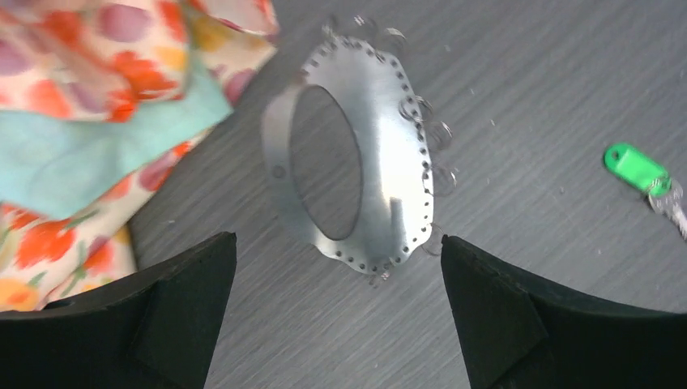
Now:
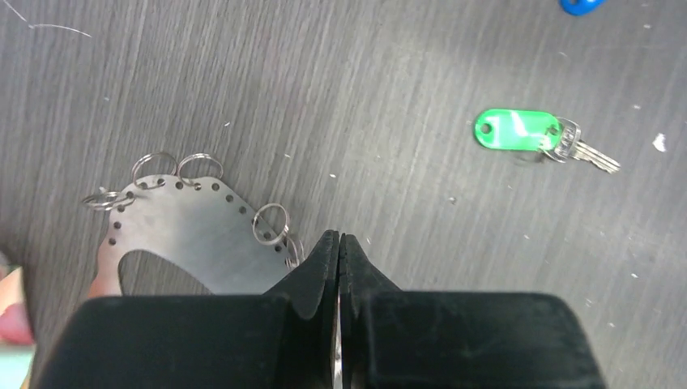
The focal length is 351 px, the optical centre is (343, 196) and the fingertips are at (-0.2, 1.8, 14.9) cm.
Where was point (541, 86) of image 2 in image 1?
[672, 149]
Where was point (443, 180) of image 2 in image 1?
[564, 172]
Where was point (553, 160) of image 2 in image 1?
[650, 208]
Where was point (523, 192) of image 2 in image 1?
[615, 218]
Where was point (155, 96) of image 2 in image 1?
out of view
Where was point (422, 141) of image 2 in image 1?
[565, 137]
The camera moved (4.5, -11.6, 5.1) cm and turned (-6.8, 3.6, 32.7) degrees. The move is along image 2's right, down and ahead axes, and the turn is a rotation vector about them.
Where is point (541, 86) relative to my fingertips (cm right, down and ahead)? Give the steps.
Same point in image 1: (672, 149)
Lens distortion: small
Corrected for the turn = (672, 149) rotated by (6.8, -3.6, -32.7) degrees = (562, -55)
Parallax in y = -55 − 86 = -141 px
Pixels from centre = -55 − 196 = -251 px
Depth = (focal length × move down − pixels from centre × move ahead) / parallax = (351 × (-11.6) − (-251) × 5.1) / (-141) = (-4071.6 − (-1280.1)) / (-141) = -2791.5 / (-141) = 19.8 cm
Right of the camera ≈ 11.3 cm
Down from the camera ≈ -6.3 cm
Offset = (right, down, depth) − fingertips = (11.3, -6.3, 19.8) − (-0.2, 1.8, 14.9) = (11.5, -8.1, 4.9) cm
Between the fingers? no
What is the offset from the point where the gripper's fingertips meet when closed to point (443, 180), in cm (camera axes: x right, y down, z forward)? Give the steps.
Same point in image 1: (564, 172)
Lens distortion: small
Corrected for the turn = (564, 172) rotated by (6.8, -3.6, -32.7) degrees = (484, 23)
Parallax in y = 23 − 180 = -157 px
Pixels from centre = 23 − 196 = -173 px
Depth = (focal length × move down − pixels from centre × move ahead) / parallax = (351 × (-11.6) − (-173) × 5.1) / (-157) = (-4071.6 − (-882.3)) / (-157) = -3189.3 / (-157) = 20.3 cm
Right of the camera = (x − centre x) × depth / focal length = (443 − 343) × 20.3 / 351 = 5.8 cm
Down from the camera = (y − centre y) × depth / focal length = (180 − 196) × 20.3 / 351 = -0.9 cm
Offset = (right, down, depth) − fingertips = (5.8, -0.9, 20.3) − (-0.2, 1.8, 14.9) = (6.0, -2.7, 5.4) cm
Between the fingers? no
